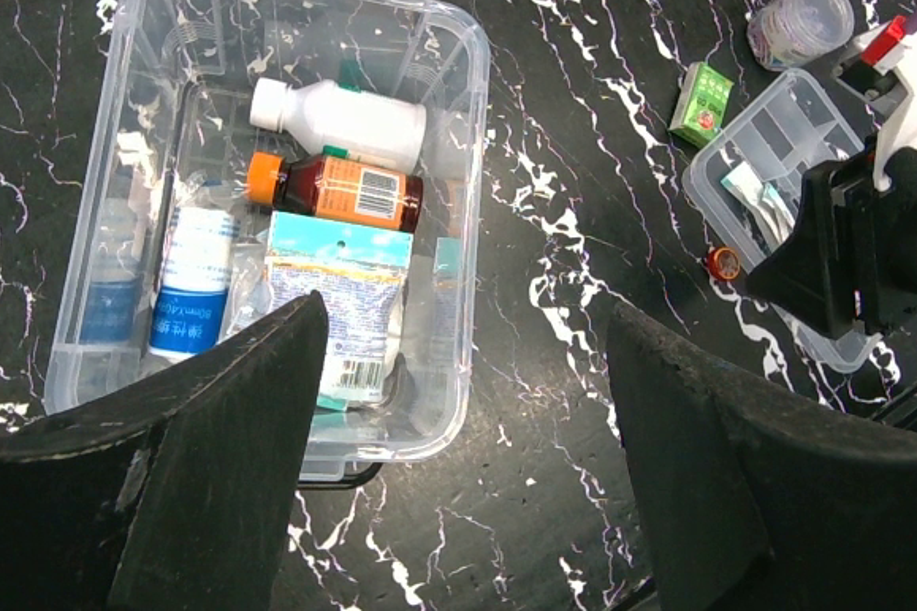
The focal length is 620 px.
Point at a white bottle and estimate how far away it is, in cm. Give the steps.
Pixel: (380, 129)
Edges: (251, 103), (424, 138)
Size in the image = sqrt((424 - 251)^2 + (138 - 103)^2) = 177 px
Real size: about 10.1 cm
Depth = focal length * real size / size in the image = 620 * 10.1 / 177 = 35.4 cm
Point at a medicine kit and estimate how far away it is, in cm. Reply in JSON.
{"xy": [289, 129], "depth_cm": 36.7}
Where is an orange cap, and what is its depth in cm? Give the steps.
Pixel: (265, 166)
Edges: (256, 201), (268, 153)
Size in the image = sqrt((268 - 256)^2 + (201 - 153)^2) = 49 px
Real size: about 2.8 cm
Depth = focal length * real size / size in the image = 620 * 2.8 / 49 = 35.4 cm
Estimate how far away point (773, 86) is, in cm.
50.1
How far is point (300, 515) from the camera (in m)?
0.357
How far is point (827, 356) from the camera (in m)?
0.484
